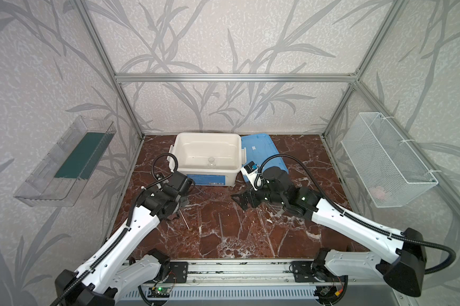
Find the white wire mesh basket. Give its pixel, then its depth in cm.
(393, 173), 64.2 cm
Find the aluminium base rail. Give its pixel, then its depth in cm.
(276, 273), 78.6 cm
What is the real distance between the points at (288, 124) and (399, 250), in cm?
91.0
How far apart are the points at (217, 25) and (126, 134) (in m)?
0.755
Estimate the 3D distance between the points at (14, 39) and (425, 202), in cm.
135.3
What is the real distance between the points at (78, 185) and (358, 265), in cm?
85.8
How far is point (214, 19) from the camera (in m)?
0.792
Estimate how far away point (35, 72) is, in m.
0.586
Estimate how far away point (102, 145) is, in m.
0.709
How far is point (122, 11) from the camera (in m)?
0.767
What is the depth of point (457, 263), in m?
0.576
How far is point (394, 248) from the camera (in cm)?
40.9
